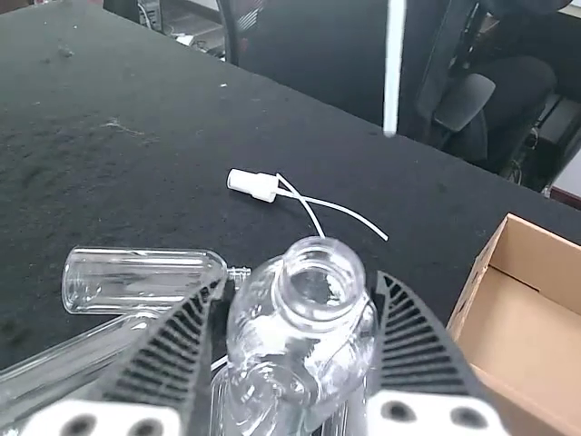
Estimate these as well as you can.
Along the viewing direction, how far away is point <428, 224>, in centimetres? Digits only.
37.3
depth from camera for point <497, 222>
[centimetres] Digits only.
38.7
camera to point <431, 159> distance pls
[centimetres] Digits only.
45.0
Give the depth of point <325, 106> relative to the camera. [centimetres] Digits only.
49.9
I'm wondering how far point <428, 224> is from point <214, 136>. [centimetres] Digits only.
22.6
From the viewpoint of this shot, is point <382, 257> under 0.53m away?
Yes
